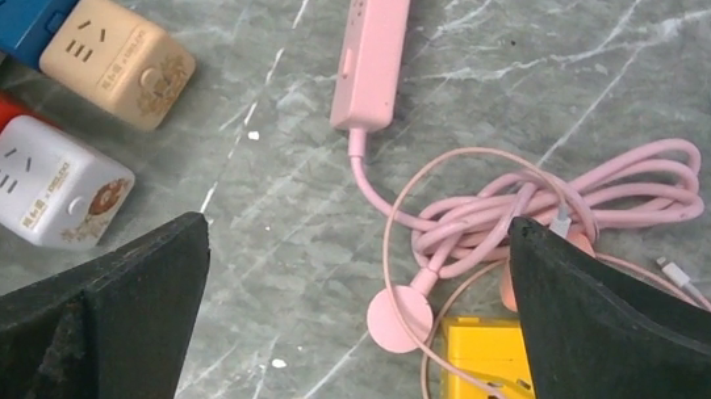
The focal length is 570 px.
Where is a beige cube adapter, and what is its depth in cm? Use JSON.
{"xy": [114, 58], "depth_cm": 31.9}
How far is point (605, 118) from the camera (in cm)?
36.8
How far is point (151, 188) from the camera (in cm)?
36.6
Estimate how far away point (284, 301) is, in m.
0.351
